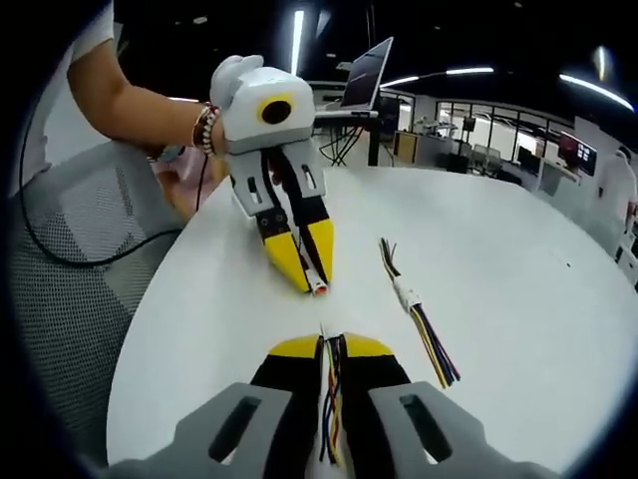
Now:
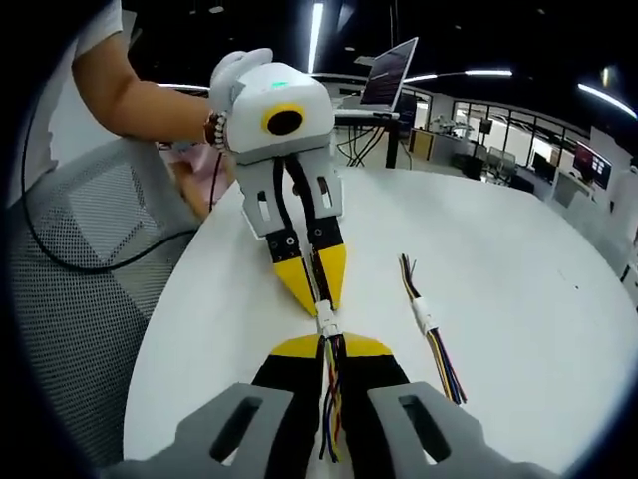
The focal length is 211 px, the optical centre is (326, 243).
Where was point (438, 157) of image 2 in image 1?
[423, 158]
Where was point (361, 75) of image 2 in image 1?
[343, 81]
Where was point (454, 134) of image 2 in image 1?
[438, 134]
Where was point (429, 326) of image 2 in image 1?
[411, 302]
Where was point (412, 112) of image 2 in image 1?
[395, 115]
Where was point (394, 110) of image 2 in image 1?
[372, 108]
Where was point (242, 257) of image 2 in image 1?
[224, 250]
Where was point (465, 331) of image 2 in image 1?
[451, 308]
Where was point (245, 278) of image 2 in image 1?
[227, 268]
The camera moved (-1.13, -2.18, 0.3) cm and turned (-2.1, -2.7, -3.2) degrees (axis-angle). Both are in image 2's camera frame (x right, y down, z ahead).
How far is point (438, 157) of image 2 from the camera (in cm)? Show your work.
Same point in image 1: (423, 158)
Lens distortion: too large to triangulate
Depth ≈ 410.2 cm
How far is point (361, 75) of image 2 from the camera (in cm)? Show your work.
Same point in image 1: (343, 81)
Lens distortion: too large to triangulate
Depth ≈ 451.3 cm
